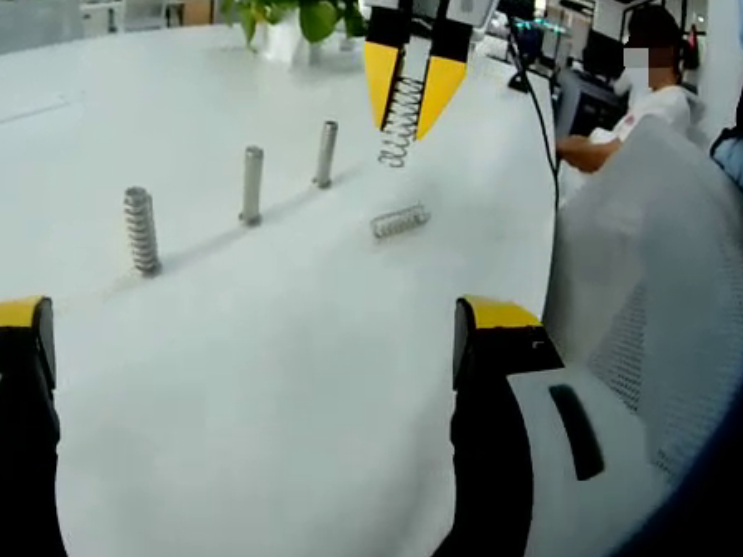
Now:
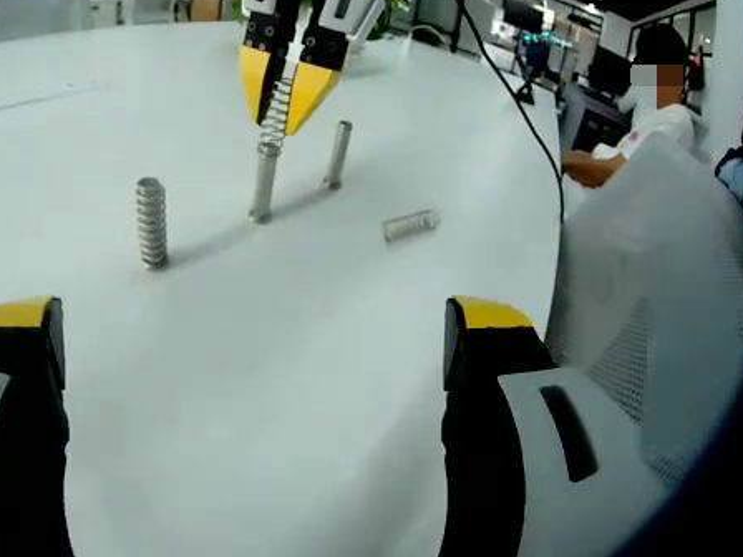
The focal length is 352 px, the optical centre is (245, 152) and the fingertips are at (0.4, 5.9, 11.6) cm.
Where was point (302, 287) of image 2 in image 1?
[292, 287]
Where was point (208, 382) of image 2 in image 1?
[199, 382]
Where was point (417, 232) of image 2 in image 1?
[407, 228]
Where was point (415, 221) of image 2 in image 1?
[405, 217]
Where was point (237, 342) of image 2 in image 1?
[228, 343]
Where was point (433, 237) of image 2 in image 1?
[424, 233]
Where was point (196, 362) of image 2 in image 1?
[188, 363]
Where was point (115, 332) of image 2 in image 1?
[108, 338]
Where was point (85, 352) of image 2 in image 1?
[80, 359]
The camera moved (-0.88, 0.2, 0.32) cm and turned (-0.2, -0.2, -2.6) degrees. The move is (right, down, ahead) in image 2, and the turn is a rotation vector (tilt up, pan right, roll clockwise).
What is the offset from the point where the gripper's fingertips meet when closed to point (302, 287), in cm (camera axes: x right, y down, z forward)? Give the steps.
Match in image 1: (292, 287)
Lens distortion: too large to triangulate
Depth ≈ 19.5 cm
Right of the camera ≈ 3.4 cm
Down from the camera ≈ 8.0 cm
From the fingertips = (right, down, depth) - fingertips = (3.4, 8.0, 19.5) - (0.4, 5.9, 11.6) = (3.0, 2.1, 7.9) cm
If I closed now, would that point be between the fingertips? no
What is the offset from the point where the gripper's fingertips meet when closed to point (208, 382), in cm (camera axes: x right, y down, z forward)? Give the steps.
Match in image 1: (199, 382)
Lens distortion: too large to triangulate
Depth ≈ 13.5 cm
Right of the camera ≈ -1.7 cm
Down from the camera ≈ 10.5 cm
From the fingertips = (right, down, depth) - fingertips = (-1.7, 10.5, 13.5) - (0.4, 5.9, 11.6) = (-2.1, 4.6, 1.9) cm
If I closed now, would that point be between the fingertips? no
